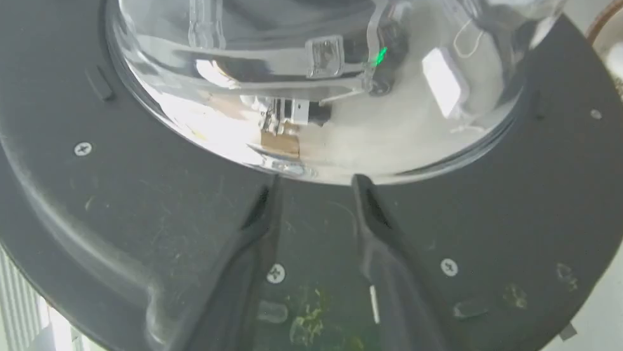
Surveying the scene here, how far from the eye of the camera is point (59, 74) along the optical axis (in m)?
0.169

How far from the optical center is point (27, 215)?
0.142 meters

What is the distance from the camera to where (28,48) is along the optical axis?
0.567 ft

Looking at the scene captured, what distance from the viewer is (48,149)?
147 mm

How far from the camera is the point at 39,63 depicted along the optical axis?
0.169 meters

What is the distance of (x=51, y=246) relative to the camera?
0.452 ft

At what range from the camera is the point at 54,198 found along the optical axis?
0.135 metres
